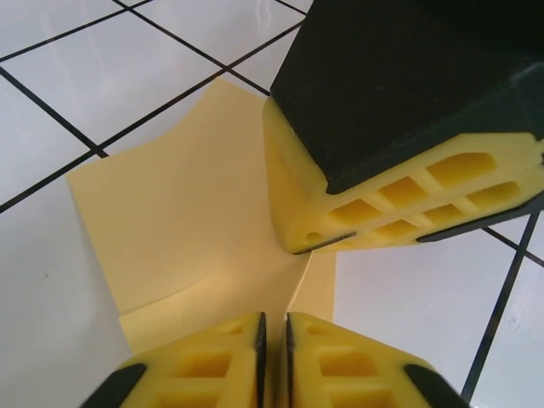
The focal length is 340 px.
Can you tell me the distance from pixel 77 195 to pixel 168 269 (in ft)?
0.196

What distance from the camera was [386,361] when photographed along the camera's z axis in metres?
0.065

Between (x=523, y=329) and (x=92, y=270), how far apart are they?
18.7cm

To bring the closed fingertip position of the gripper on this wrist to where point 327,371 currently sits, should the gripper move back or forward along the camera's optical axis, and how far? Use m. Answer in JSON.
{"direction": "back", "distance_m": 0.021}

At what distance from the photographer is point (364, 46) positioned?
0.209 ft

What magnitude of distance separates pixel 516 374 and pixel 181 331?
13.5 cm

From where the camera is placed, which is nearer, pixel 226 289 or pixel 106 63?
pixel 226 289

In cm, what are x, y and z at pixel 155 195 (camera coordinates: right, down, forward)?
(-5.6, -0.5, 16.3)

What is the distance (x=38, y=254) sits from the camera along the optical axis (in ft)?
0.463

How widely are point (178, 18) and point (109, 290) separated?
20.9cm

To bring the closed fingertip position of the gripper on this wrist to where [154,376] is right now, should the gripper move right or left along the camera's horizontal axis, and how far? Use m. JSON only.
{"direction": "left", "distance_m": 0.023}

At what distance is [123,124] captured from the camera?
18.6cm

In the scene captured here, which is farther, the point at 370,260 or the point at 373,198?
the point at 370,260

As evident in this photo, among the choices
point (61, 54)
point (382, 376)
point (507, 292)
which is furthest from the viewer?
point (61, 54)

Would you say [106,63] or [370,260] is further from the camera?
[106,63]

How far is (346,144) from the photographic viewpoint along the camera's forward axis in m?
0.061

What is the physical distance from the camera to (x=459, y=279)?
0.511ft

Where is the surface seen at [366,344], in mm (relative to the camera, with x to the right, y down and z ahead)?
(21, 30, 72)

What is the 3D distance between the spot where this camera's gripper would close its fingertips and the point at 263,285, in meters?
0.050

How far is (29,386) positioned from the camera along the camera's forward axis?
0.379 feet

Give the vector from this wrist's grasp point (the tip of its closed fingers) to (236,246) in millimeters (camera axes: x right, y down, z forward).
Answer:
(-17, -16, 59)

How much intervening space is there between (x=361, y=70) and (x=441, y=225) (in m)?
0.046

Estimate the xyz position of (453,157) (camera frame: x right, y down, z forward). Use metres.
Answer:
(0.035, -0.009, 0.065)

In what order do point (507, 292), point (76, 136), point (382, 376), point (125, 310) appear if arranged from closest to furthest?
point (382, 376), point (125, 310), point (507, 292), point (76, 136)

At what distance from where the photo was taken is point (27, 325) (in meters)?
0.126

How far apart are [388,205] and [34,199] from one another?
0.520 feet

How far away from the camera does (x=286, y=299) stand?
141 millimetres
